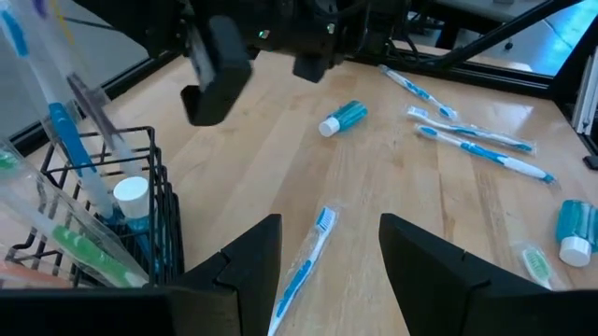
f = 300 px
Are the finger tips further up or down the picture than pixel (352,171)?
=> Down
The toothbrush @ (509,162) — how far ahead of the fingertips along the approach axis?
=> 29.3 centimetres
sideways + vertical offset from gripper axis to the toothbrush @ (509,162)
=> Right by 27.3 centimetres, down by 7.4 centimetres
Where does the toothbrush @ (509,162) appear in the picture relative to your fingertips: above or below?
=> Above
